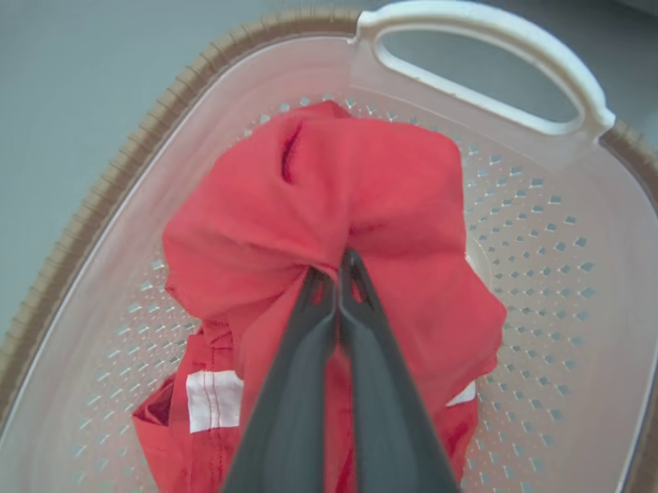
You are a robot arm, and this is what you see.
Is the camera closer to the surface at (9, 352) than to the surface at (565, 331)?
Yes.
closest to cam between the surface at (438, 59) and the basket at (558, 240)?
basket at (558, 240)
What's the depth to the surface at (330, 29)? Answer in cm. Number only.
15.5
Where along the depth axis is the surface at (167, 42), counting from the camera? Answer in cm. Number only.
34.7
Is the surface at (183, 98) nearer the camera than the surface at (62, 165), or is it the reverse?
surface at (183, 98)
